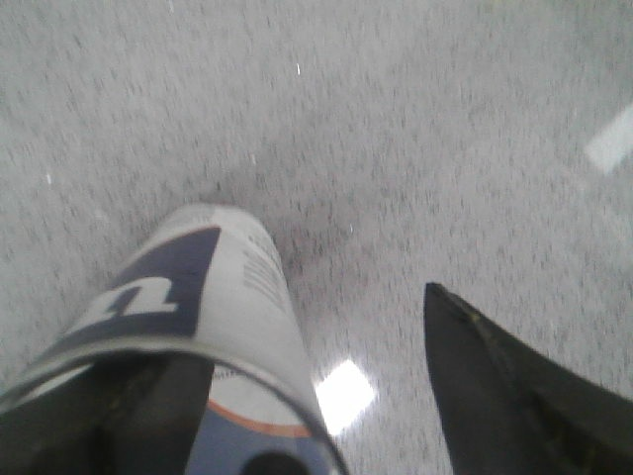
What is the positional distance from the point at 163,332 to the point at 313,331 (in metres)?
0.21

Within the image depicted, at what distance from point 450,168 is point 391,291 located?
96mm

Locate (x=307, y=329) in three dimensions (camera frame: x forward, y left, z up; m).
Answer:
(0.298, 0.006, -0.070)

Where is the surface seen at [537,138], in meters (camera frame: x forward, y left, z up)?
(0.352, -0.159, 0.056)

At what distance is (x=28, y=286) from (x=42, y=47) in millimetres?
153

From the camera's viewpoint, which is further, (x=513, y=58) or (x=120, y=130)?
(x=513, y=58)

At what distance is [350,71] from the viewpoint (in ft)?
1.12

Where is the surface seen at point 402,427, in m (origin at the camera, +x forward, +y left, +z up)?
(0.295, -0.051, -0.128)

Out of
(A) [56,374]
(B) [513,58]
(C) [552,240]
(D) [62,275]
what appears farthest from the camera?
(B) [513,58]

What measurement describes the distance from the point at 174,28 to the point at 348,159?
5.80 inches

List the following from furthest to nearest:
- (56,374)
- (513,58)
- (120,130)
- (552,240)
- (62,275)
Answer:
(513,58) → (552,240) → (120,130) → (62,275) → (56,374)

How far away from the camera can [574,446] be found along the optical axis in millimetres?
65

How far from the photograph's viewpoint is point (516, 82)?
36.0 centimetres

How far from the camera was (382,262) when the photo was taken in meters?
0.32

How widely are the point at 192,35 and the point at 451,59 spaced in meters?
0.18

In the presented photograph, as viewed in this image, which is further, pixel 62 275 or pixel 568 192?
pixel 568 192

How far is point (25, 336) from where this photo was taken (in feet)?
0.91

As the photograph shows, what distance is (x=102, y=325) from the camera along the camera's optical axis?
0.10 m

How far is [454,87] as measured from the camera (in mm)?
351

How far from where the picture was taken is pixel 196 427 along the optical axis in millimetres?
108

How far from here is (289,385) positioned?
4.91 inches

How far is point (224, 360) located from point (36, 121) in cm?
27.0
